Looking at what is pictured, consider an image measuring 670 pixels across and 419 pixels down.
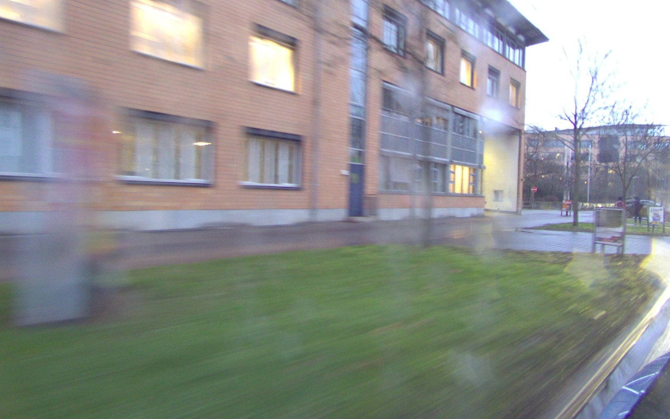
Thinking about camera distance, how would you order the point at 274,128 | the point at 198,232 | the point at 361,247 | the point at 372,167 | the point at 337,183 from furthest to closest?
the point at 372,167 → the point at 337,183 → the point at 274,128 → the point at 198,232 → the point at 361,247

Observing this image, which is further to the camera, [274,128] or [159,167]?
[274,128]

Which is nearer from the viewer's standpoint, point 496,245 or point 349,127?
point 496,245

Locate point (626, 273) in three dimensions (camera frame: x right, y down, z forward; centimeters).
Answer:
(554, 116, 730)

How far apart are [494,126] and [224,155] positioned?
24.3 m

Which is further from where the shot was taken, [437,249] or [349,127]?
[349,127]

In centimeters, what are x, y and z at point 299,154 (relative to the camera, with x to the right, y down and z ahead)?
(-144, -212, 1507)

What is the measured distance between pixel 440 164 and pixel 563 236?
932cm

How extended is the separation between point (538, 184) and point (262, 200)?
1961 inches

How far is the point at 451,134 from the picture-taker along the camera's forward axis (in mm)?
22554

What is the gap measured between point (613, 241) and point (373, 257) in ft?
20.4

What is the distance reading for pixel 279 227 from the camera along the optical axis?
12979mm

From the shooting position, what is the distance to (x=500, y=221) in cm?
1987

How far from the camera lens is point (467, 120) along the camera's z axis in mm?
23802

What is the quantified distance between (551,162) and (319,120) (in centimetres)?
3949

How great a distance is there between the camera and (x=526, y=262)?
8247mm

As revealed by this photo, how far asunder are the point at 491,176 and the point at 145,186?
28274 millimetres

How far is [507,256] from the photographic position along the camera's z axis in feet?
28.8

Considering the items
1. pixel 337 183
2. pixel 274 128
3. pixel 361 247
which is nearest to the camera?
pixel 361 247

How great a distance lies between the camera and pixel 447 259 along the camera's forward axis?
26.3ft

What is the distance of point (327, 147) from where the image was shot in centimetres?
1565

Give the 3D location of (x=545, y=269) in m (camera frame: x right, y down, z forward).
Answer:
(4.12, 1.13, 7.50)

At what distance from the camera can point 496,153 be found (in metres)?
31.7
